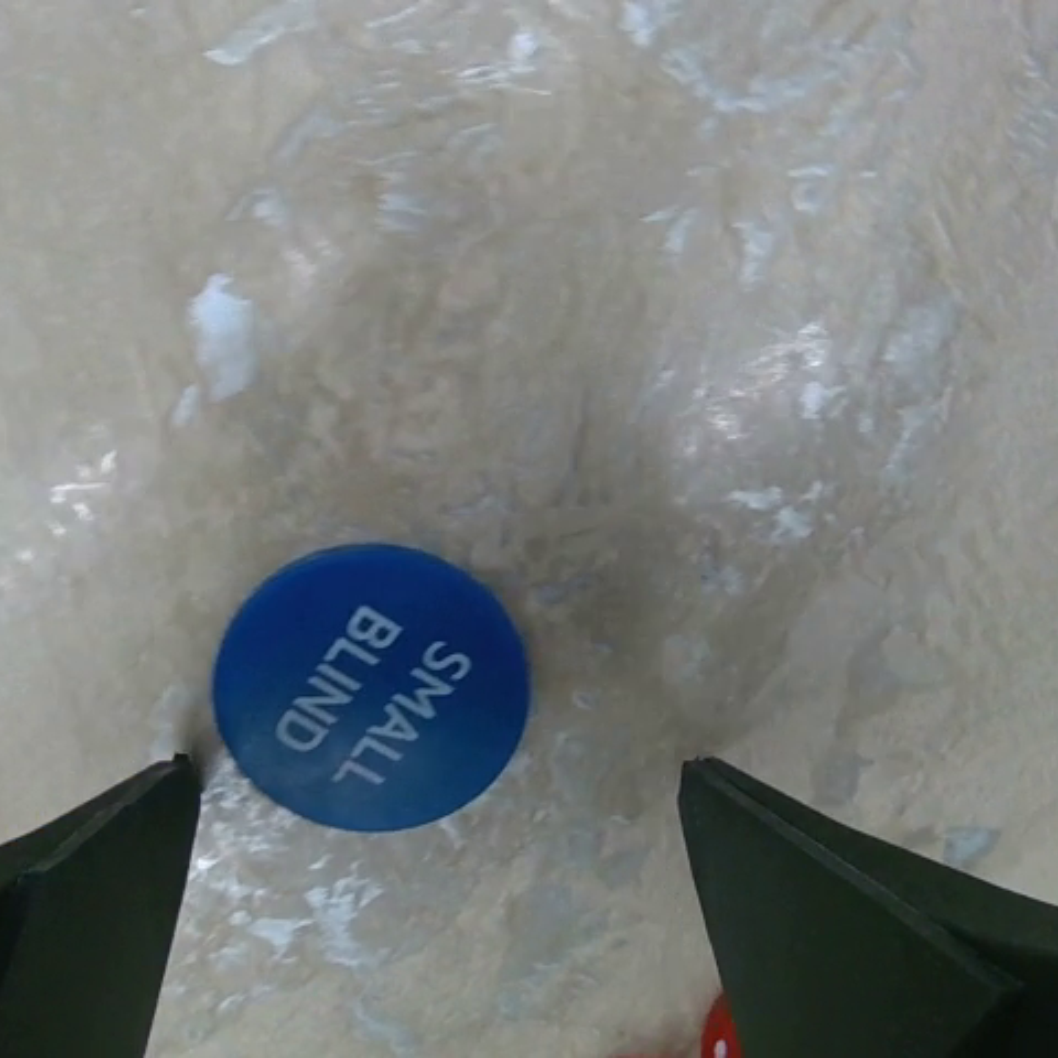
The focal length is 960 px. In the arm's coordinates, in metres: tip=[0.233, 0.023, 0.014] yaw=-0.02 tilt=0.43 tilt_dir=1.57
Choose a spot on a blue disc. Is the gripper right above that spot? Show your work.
Blue disc: at (375, 693)
Going straight down, the gripper lands at: (438, 764)
Gap right in the image ≈ -0.009 m
Gap up in the image ≈ 0.013 m
Image right, in the arm's axes = (cos(yaw), sin(yaw)) = (cos(-0.02), sin(-0.02)) = (1.000, -0.020)
Image up, in the arm's axes = (-sin(yaw), cos(yaw)) = (0.020, 1.000)
Move = gap right × image right + gap up × image up = -0.009 × (1.000, -0.020) + 0.013 × (0.020, 1.000) = (-0.009, 0.013) m
Target = tip + move = (0.233, 0.023) + (-0.009, 0.013) = (0.224, 0.036) m
Distance to move = √((-0.009)² + 0.013²) = 0.016 m
Lined up (within 0.02 m)? 0.016 < 0.02, so yes
